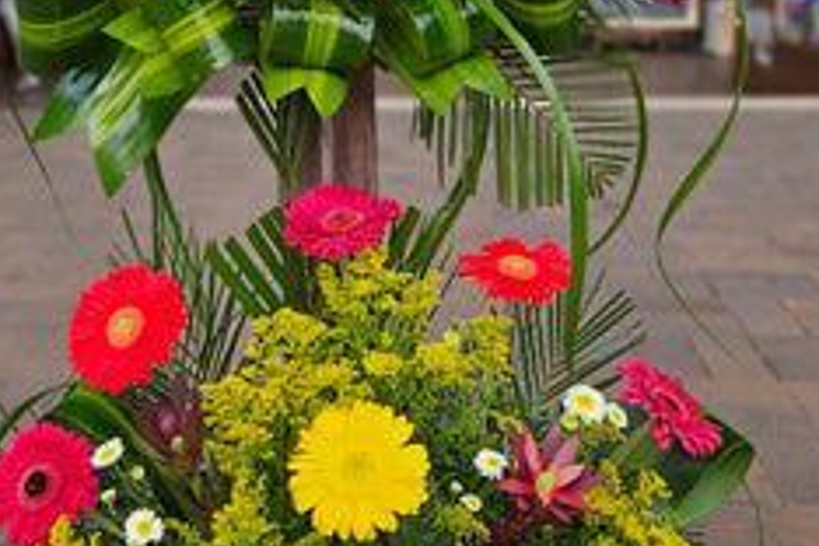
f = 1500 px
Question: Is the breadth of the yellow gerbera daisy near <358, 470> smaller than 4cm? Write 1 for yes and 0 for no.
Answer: 0

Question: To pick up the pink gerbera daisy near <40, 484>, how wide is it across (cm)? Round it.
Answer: 9

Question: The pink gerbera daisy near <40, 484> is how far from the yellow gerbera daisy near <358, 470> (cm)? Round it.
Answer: 24

